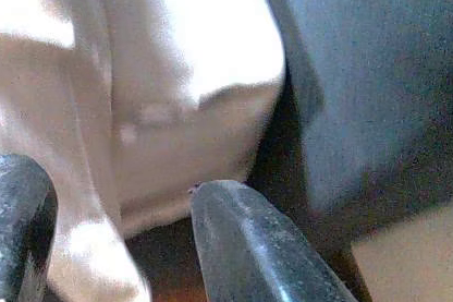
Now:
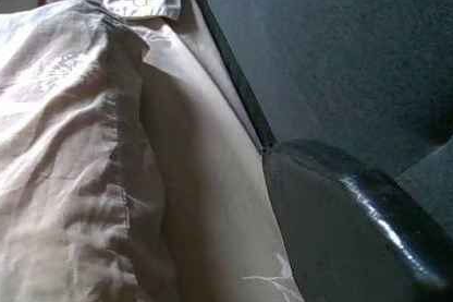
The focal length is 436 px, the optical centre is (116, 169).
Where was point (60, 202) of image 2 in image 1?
out of view
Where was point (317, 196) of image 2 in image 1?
on the gripper
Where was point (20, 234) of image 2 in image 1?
out of view
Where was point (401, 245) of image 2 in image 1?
on the gripper
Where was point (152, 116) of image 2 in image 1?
out of view
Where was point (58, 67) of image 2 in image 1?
out of view
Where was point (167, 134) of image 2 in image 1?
out of view
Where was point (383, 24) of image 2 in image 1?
out of view
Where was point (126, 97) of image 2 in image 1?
out of view
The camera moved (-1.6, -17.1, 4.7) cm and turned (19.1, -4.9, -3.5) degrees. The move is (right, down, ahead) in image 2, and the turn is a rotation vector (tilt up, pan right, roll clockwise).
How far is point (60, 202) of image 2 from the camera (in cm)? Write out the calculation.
In image 1: out of view, so can't triangulate
Depth ≈ 28.8 cm
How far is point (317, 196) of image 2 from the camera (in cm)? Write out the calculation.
In image 1: it moves with the camera, so can't triangulate
Depth ≈ 7.9 cm
